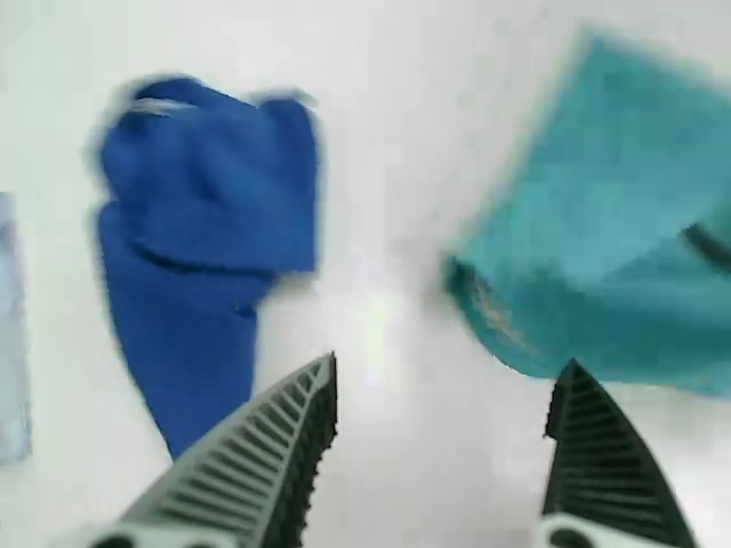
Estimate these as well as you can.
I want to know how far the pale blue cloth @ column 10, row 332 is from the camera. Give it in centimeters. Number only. 39.1
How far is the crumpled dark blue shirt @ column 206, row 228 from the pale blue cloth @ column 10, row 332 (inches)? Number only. 8.4
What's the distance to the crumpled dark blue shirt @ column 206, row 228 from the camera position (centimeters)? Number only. 29.7
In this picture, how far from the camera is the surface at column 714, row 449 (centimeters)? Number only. 24.6
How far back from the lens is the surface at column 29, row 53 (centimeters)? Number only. 40.1
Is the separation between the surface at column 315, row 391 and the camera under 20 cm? Yes
